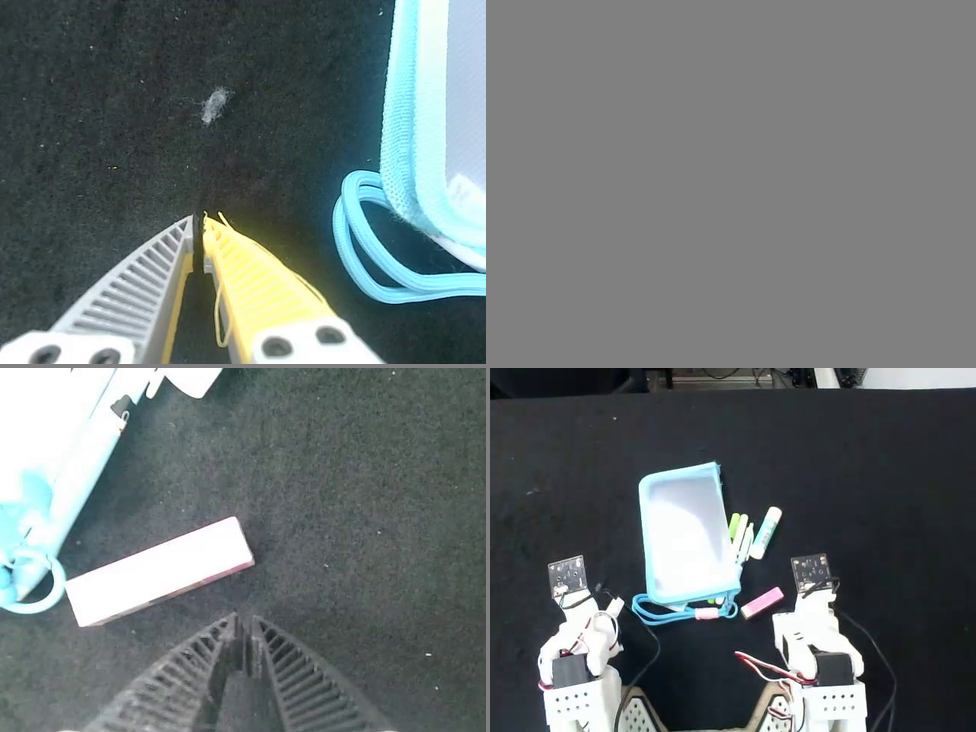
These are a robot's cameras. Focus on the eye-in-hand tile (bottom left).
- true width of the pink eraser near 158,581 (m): 0.02
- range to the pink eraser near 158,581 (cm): 16
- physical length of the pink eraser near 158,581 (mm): 77
